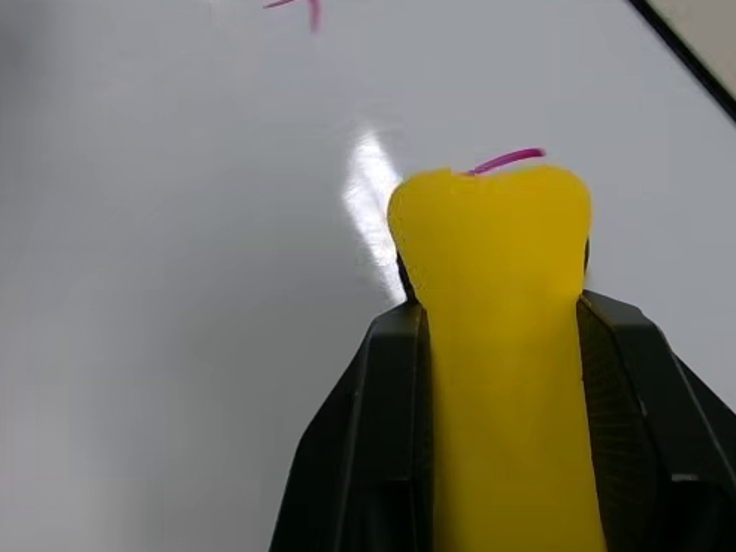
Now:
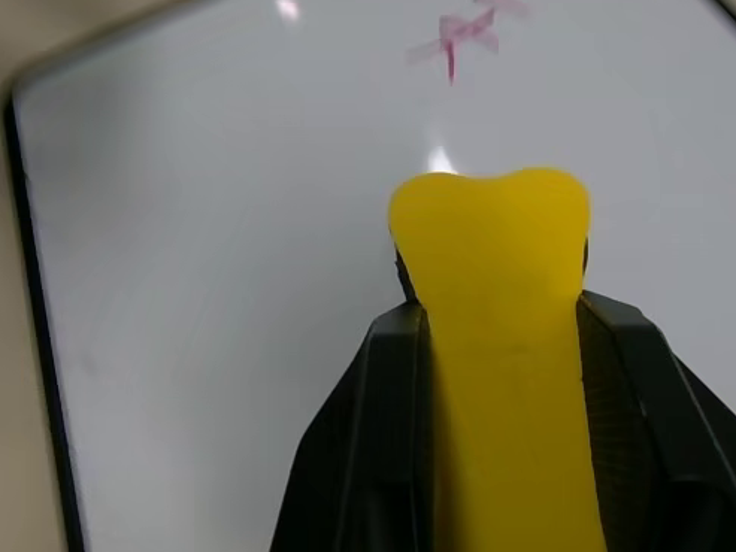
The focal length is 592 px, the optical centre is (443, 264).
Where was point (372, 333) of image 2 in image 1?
on the gripper
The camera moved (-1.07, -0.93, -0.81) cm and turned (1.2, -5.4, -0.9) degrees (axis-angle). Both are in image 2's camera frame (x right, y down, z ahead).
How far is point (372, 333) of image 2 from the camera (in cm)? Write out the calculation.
In image 1: it moves with the camera, so can't triangulate
Estimated depth ≈ 8.4 cm
